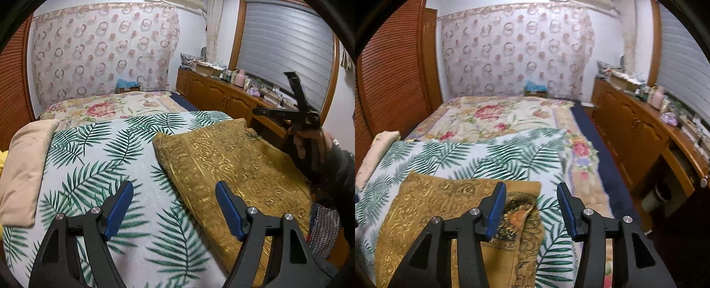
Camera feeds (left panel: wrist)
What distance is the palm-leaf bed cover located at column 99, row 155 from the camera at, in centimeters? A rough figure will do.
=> Around 22cm.
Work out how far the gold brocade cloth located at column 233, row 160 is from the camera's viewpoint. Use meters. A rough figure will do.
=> Roughly 0.22m.
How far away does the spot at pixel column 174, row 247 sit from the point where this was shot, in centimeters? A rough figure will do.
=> I'd say 13cm.
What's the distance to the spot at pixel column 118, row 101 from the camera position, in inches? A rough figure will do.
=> The camera is 44in from the spot at pixel column 118, row 101.
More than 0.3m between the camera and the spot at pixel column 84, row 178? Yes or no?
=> No.
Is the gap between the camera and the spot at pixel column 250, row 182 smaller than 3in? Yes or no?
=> No.
